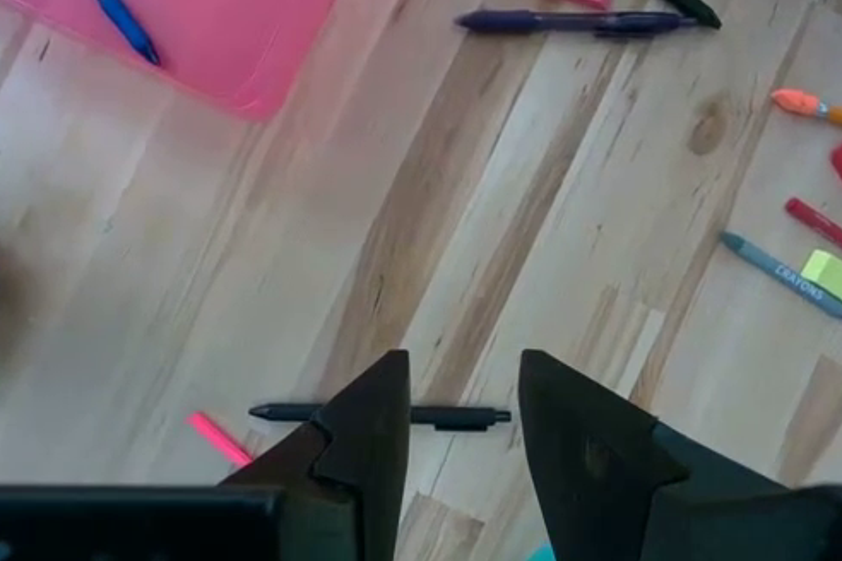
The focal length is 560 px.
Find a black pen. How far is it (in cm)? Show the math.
Location: (485, 21)
Edge pixels: (457, 22), (697, 25)
Size in pixels = sqrt((697 - 457)**2 + (25 - 22)**2) = 240 px
Real size ~ 14.3 cm
Distance from the camera = focal length * real size / size in pixels = 560 * 14.3 / 240 = 33.4 cm
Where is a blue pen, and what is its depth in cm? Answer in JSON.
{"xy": [117, 11], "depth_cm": 30.6}
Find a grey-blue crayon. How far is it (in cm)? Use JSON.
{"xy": [736, 243], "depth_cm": 32.4}
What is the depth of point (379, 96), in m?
0.32
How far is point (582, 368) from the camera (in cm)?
32.2
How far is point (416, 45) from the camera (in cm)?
32.3
